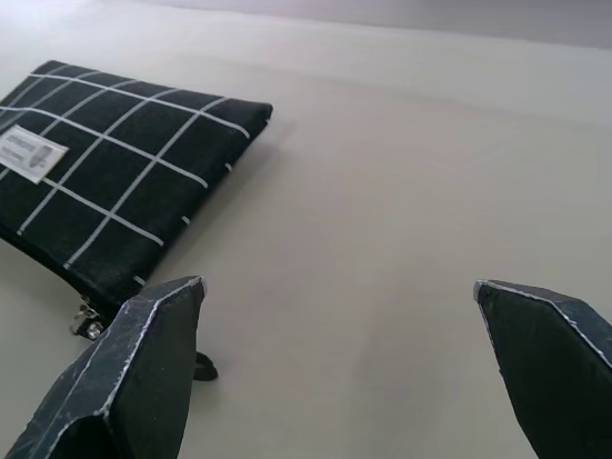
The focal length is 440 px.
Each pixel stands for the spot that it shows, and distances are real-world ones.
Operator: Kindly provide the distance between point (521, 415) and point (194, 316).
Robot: 0.067 m
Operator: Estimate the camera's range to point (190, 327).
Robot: 0.088 m
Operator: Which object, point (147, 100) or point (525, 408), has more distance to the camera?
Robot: point (147, 100)
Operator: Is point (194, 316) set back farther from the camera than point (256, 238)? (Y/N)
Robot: N
